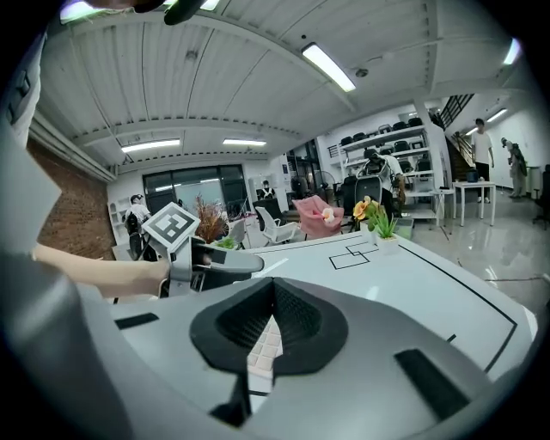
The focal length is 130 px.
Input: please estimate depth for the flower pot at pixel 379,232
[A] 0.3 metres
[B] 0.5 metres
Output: A
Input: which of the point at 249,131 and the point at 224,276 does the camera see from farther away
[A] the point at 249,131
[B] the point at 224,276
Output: A
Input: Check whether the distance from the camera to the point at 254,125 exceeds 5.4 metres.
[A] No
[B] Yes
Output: A
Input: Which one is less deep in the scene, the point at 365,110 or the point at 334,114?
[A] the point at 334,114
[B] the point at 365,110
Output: B
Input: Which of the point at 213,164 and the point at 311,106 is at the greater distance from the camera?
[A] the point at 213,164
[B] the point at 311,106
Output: A
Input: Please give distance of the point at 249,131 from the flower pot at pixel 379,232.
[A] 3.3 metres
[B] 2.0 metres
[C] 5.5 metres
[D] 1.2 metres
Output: A
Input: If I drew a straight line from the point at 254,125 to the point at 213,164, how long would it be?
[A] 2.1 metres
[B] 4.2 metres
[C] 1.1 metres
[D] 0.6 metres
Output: A
